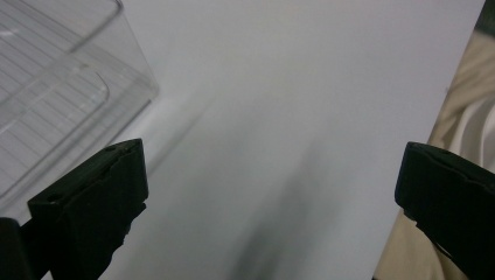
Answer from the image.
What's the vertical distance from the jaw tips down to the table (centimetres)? The tips are 6.7 cm up.
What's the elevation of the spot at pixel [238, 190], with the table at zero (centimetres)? Its height is 0.0 cm.
